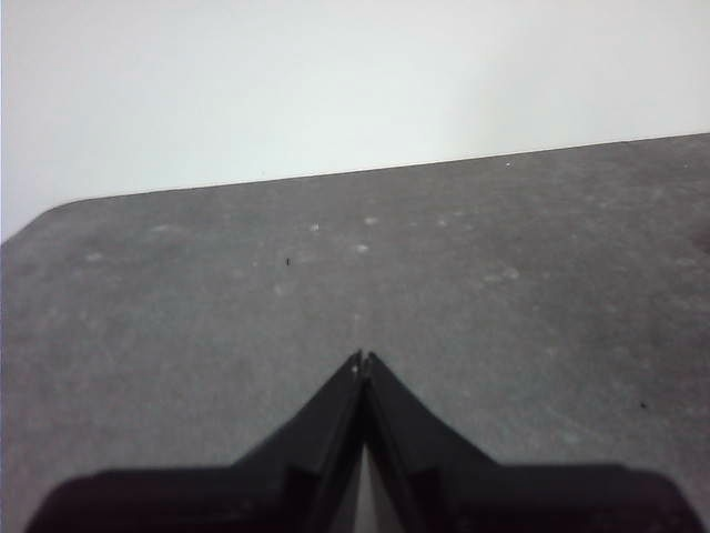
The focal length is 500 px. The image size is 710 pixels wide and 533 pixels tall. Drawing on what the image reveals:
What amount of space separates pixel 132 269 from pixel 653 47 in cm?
75.2

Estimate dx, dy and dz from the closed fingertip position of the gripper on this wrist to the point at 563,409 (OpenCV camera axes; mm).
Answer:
(120, 58, 172)

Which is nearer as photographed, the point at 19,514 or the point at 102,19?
the point at 19,514

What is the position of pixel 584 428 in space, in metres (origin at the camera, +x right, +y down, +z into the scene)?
(0.127, 0.092, 0.291)

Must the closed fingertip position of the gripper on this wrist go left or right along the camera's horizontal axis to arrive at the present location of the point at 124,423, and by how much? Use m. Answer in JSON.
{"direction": "left", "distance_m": 0.152}

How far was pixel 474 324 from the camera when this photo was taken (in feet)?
1.27

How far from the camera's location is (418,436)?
87 mm

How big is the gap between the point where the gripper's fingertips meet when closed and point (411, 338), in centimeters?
25.1

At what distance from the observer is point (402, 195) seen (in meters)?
0.66

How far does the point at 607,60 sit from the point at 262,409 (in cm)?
69.3

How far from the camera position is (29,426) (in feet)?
1.07

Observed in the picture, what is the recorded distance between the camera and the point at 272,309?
1.416 ft

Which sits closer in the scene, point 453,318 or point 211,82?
point 453,318

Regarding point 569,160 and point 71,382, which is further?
point 569,160

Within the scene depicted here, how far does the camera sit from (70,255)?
0.56m

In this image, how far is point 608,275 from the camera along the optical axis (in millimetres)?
438

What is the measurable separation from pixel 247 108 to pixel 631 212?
505 mm

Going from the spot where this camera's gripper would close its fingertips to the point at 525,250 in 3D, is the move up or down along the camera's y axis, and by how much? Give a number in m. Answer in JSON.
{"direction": "up", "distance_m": 0.044}

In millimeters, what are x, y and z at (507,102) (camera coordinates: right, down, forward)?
(210, -241, 738)

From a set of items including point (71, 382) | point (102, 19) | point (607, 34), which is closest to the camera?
point (71, 382)

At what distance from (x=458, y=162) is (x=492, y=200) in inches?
6.47

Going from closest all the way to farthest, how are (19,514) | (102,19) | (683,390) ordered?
(19,514), (683,390), (102,19)

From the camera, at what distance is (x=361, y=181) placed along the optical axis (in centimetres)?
71.8

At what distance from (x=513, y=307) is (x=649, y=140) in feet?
1.76

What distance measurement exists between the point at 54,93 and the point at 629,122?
0.82 m

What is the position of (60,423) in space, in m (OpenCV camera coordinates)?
(-0.195, 0.101, 0.326)

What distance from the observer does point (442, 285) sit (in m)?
0.44
